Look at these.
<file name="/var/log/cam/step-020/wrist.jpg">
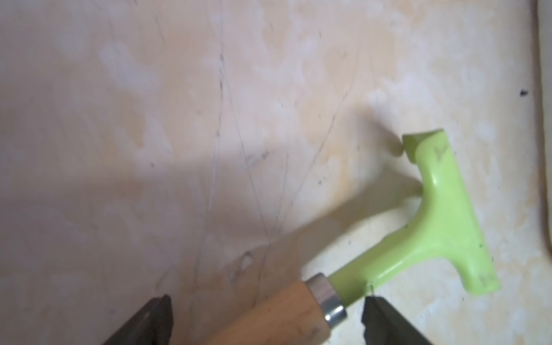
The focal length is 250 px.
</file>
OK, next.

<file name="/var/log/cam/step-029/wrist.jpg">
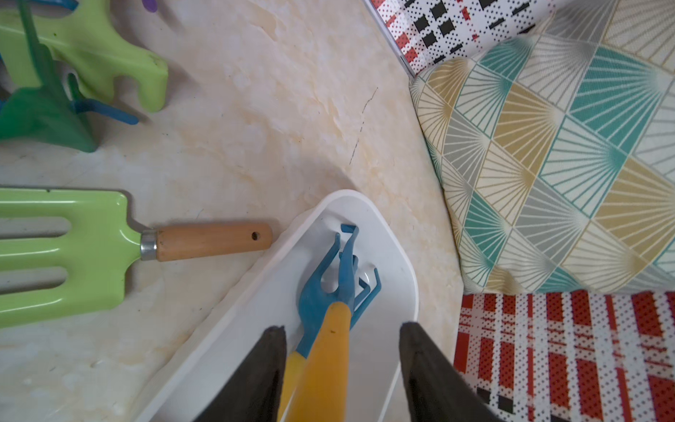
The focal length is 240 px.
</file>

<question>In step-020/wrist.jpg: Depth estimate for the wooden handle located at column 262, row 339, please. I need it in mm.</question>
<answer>It's about 90 millimeters away.</answer>
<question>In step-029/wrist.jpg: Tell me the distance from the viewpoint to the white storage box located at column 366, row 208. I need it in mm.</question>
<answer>Estimated at 237 millimeters.</answer>
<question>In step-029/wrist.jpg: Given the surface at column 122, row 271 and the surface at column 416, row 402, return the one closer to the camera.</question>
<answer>The surface at column 416, row 402 is in front.</answer>
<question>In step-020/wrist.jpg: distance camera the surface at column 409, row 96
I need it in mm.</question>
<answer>About 148 millimeters from the camera.</answer>
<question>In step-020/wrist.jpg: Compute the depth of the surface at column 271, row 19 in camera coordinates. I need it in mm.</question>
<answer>Close to 123 millimeters.</answer>
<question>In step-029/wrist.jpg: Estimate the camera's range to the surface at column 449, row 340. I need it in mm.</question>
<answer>I'd say 424 millimeters.</answer>
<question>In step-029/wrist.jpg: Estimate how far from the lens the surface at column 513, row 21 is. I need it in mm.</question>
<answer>Approximately 387 millimeters.</answer>
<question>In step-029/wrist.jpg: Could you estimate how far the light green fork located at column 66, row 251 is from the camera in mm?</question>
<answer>It's roughly 149 millimeters from the lens.</answer>
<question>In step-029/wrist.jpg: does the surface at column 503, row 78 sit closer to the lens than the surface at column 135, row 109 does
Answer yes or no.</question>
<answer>No.</answer>
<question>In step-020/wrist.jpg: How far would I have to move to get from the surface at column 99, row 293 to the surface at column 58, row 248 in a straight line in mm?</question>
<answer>Close to 22 millimeters.</answer>
